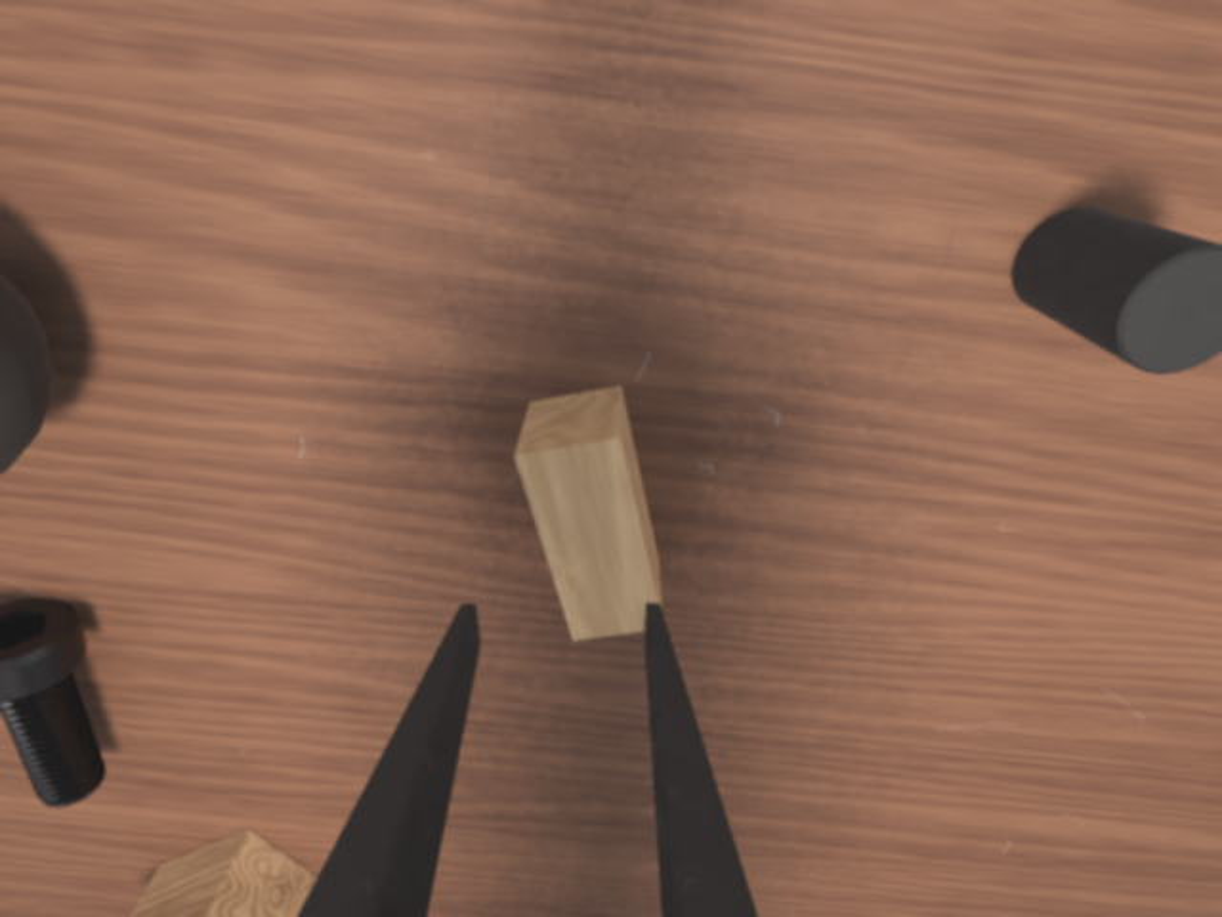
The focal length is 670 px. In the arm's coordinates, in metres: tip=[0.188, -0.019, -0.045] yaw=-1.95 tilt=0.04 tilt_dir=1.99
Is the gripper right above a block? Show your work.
Block: at (590, 511)
Going straight down, the gripper lands at: (571, 542)
Offset right in the image ~ 0.005 m
Offset up in the image ~ 0.009 m
Image right, in the arm's axes = (cos(yaw), sin(yaw)) = (cos(-1.95), sin(-1.95)) = (-0.370, -0.929)
Image up, in the arm's axes = (-sin(yaw), cos(yaw)) = (0.929, -0.370)
Move = offset right * image right + offset up * image up = 0.005 * (-0.370, -0.929) + 0.009 * (0.929, -0.370) = (0.007, -0.008) m
Goal = tip + move = (0.188, -0.019) + (0.007, -0.008) = (0.195, -0.027) m
Length of the move = sqrt(0.007**2 + (-0.008)**2) = 0.011 m
Lined up (within 0.02 m)? 0.011 < 0.02, so yes
